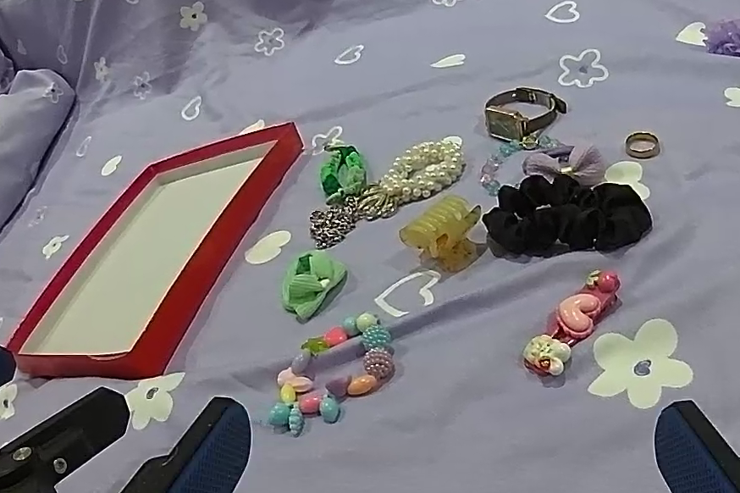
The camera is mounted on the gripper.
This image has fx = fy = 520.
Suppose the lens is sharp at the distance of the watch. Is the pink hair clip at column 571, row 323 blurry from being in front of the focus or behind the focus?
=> In front of the focus
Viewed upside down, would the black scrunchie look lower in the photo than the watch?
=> No
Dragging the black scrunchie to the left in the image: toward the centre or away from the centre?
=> Toward the centre
